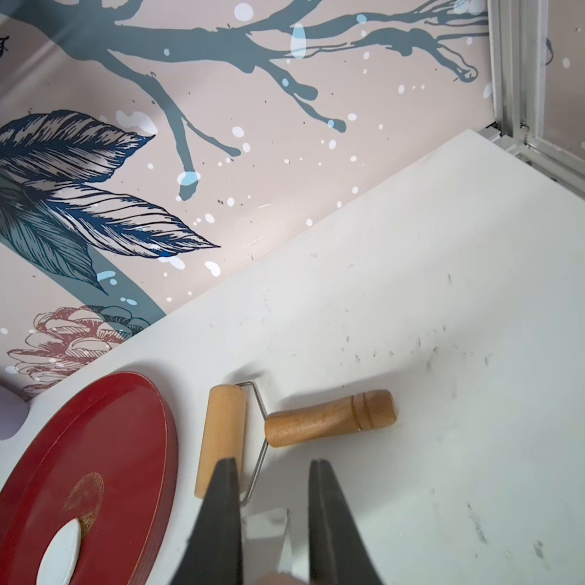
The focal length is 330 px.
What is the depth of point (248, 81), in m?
0.387
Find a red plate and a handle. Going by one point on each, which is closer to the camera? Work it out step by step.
Red plate: pixel (94, 472), depth ≈ 41.3 cm
Handle: pixel (357, 413), depth ≈ 27.1 cm
Depths: 27.1 < 41.3
Answer: handle
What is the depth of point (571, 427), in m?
0.225
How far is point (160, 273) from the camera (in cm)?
51.0
